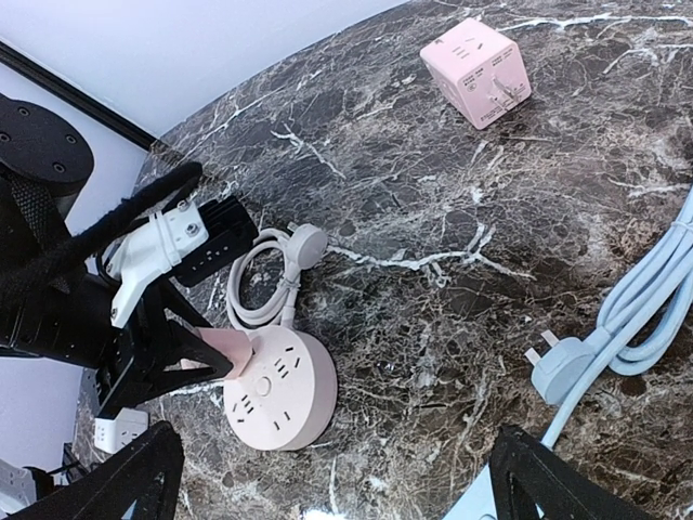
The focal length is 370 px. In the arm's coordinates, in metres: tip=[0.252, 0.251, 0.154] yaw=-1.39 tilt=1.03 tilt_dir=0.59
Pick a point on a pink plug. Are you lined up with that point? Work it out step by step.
Pink plug: at (474, 64)
Going straight down, the gripper lands at: (471, 432)
Offset right in the image ≈ 0.062 m
Offset up in the image ≈ 0.231 m
Image right, in the arm's axes = (cos(yaw), sin(yaw)) = (cos(-1.39), sin(-1.39)) = (0.180, -0.984)
Image up, in the arm's axes = (-sin(yaw), cos(yaw)) = (0.984, 0.180)
Move = offset right × image right + offset up × image up = 0.062 × (0.180, -0.984) + 0.231 × (0.984, 0.180) = (0.238, -0.019) m
Goal = tip + move = (0.252, 0.251) + (0.238, -0.019) = (0.490, 0.232) m
Length of the move = √(0.238² + (-0.019)²) = 0.239 m
Lined up (within 0.02 m)? 0.239 ≥ 0.02, so no
